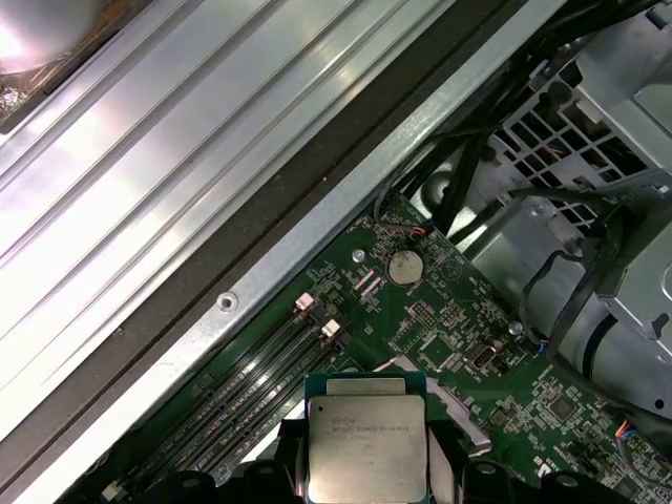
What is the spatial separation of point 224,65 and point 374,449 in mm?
236

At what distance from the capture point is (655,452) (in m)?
0.238

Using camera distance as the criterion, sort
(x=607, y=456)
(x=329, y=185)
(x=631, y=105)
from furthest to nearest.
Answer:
1. (x=607, y=456)
2. (x=631, y=105)
3. (x=329, y=185)

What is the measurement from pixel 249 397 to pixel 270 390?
0.51 inches

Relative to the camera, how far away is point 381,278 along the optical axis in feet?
0.802

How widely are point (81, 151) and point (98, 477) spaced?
0.196 metres

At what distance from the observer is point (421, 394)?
153 millimetres

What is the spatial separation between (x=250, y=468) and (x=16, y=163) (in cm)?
25.6

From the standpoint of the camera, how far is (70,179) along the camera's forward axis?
0.844 ft

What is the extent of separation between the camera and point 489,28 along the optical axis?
9.9 centimetres

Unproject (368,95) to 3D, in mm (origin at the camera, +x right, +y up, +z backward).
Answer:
(8, 39, -99)

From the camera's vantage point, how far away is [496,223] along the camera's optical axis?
26.0 cm

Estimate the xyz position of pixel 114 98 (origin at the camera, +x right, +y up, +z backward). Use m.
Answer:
(-0.138, 0.101, -0.259)

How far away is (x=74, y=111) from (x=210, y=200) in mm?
104

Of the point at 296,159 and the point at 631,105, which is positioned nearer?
the point at 296,159

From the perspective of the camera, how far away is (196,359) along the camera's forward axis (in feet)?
0.317

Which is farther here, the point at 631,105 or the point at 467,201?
the point at 467,201

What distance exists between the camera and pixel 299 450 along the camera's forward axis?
134 mm

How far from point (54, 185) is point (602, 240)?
1.003ft

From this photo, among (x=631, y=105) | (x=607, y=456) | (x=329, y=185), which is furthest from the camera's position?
(x=607, y=456)

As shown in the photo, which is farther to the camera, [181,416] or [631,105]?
[181,416]

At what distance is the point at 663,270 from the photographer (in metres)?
0.162

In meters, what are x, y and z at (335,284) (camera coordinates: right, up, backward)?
(0.001, -0.015, -0.244)
